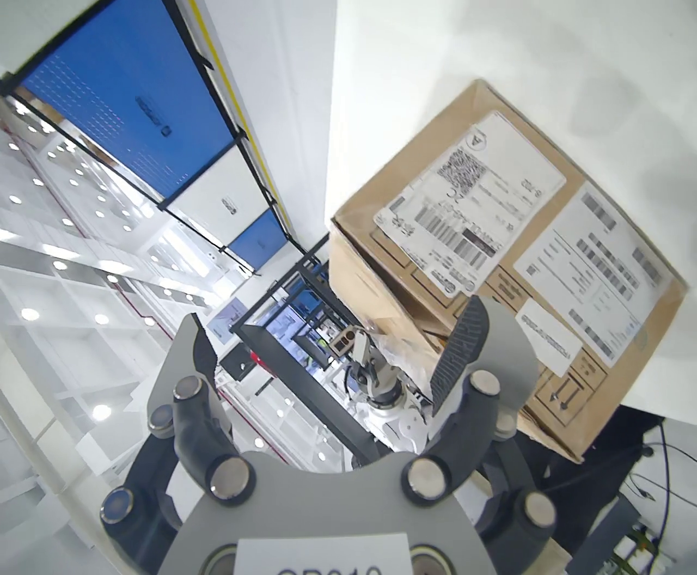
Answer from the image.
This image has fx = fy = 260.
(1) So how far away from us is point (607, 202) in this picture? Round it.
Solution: 18 cm
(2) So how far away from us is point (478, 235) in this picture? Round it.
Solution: 19 cm
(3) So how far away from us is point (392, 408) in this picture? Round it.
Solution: 49 cm
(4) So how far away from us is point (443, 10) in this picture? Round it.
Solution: 16 cm
